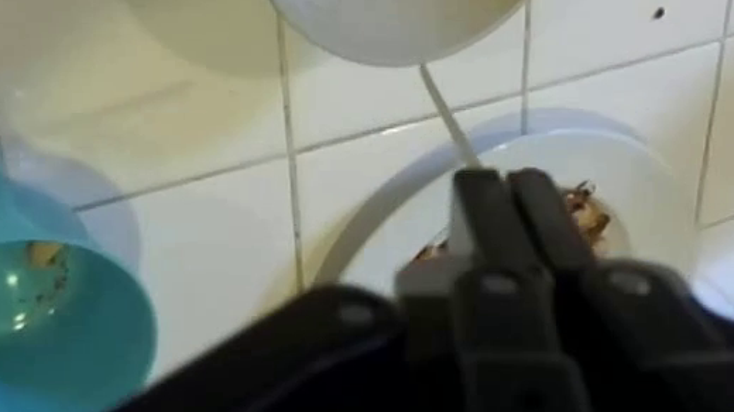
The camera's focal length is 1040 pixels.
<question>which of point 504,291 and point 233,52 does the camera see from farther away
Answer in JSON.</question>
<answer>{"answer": "point 233,52"}</answer>
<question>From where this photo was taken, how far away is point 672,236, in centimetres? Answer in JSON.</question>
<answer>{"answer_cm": 52.1}</answer>
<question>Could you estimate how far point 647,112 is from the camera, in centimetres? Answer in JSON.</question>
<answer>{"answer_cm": 50.0}</answer>
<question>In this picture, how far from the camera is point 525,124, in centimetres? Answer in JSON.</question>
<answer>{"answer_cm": 47.0}</answer>
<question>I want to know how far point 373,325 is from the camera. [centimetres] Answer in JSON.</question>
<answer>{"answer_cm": 12.0}</answer>
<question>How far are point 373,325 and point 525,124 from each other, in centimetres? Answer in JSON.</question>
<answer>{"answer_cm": 36.1}</answer>
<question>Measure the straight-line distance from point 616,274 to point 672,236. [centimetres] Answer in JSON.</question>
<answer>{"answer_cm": 40.6}</answer>
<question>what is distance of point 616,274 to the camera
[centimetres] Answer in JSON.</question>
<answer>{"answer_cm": 13.4}</answer>
